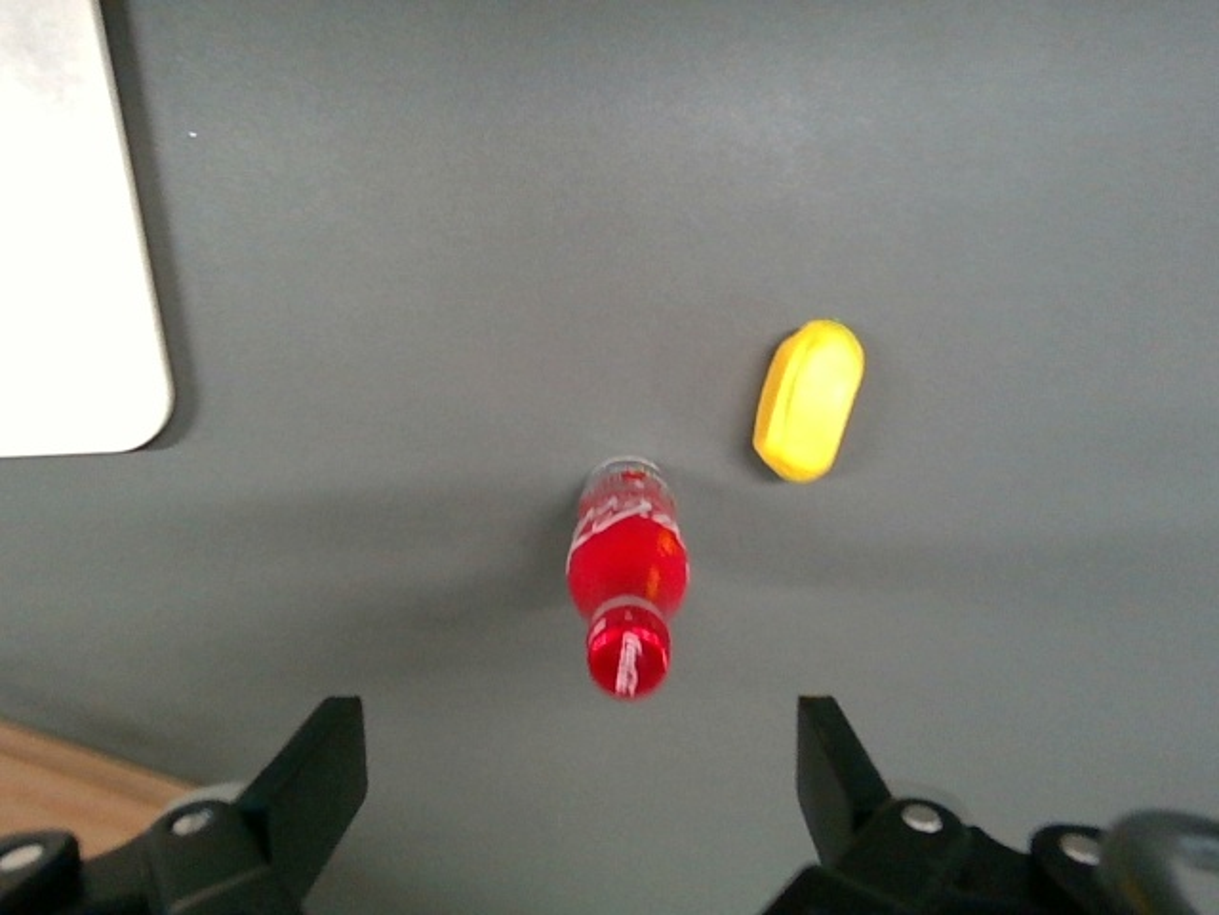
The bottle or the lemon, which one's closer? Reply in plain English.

Looks like the bottle.

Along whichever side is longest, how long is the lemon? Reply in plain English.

0.083 meters, roughly.

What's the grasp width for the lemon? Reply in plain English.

Just about 0.049 meters.

